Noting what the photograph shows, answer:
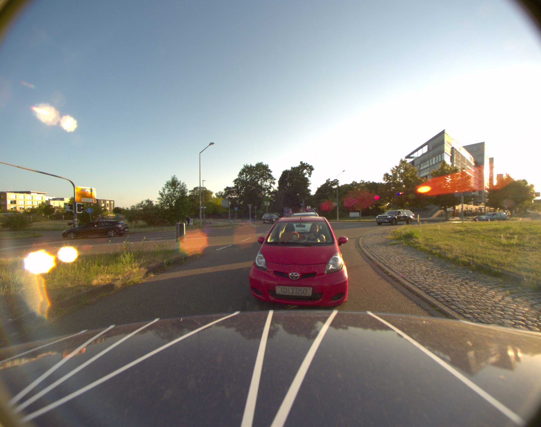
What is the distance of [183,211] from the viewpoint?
99.6 feet

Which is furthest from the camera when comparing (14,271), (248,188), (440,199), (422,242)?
(248,188)

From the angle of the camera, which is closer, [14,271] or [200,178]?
[14,271]

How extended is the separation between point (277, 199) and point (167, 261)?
4627 cm

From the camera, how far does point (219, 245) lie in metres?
10.6

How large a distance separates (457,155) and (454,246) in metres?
94.8

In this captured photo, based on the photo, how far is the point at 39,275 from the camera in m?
4.84

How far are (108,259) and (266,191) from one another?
70439 mm

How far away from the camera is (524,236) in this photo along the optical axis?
895 centimetres

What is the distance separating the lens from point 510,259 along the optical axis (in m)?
5.14

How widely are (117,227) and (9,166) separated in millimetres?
7573

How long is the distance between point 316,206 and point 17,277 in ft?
188

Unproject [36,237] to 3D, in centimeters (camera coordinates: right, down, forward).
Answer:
(-2178, 199, 1756)

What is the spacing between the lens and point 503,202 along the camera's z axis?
44.6 m

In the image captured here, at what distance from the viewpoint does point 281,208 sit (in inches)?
2033

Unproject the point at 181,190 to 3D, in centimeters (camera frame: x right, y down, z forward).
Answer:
(-1404, -397, 2958)

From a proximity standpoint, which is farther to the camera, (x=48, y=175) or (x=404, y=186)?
(x=404, y=186)

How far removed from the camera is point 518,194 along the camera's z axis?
47330 millimetres

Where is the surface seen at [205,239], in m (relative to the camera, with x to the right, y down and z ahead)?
(-4.59, 1.67, 13.12)

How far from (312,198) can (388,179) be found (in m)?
23.6

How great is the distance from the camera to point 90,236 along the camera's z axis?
601 inches

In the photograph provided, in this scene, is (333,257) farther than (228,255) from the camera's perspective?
No

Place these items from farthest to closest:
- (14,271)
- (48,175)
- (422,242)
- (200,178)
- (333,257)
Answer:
(200,178), (48,175), (422,242), (14,271), (333,257)
